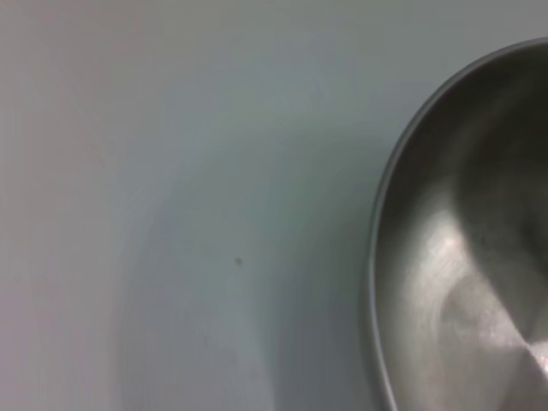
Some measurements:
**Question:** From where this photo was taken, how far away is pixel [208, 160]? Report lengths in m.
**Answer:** 0.256 m

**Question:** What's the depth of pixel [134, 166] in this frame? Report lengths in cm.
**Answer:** 24.6 cm

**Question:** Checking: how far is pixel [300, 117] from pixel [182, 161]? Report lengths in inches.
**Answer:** 2.7 in

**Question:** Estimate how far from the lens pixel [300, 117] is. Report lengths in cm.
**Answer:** 28.0 cm

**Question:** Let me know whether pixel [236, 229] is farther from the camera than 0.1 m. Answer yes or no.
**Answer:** yes

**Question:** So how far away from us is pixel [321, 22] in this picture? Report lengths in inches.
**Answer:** 12.2 in

